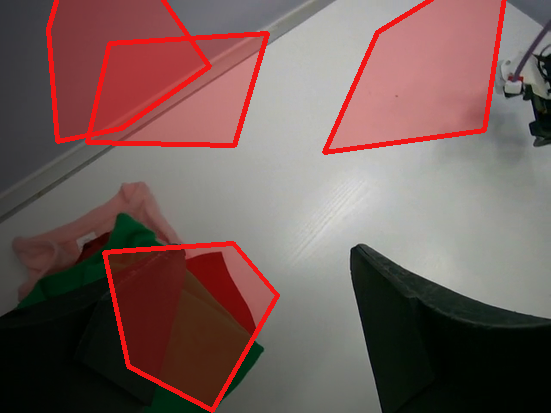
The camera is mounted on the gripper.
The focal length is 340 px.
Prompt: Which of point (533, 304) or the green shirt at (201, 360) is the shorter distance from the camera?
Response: green shirt at (201, 360)

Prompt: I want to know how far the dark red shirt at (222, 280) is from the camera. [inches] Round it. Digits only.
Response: 17

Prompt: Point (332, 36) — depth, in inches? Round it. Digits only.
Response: 25

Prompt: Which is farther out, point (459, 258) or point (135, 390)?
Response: point (459, 258)

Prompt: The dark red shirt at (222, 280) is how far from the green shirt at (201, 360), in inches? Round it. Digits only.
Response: 4

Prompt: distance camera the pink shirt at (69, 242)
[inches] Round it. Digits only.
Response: 17

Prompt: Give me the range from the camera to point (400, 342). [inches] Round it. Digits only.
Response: 4

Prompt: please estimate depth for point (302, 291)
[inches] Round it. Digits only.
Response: 18

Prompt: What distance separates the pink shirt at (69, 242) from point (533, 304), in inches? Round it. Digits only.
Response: 26

